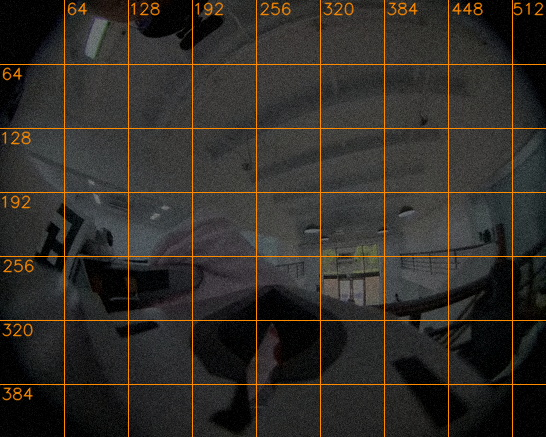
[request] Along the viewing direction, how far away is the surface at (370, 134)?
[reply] 221 cm.
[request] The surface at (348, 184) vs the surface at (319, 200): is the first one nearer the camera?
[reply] Yes.
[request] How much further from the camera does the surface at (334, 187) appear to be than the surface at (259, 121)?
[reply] 201 cm.
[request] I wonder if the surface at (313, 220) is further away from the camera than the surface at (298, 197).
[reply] Yes.
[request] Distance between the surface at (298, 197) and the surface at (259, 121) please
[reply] 306 cm.
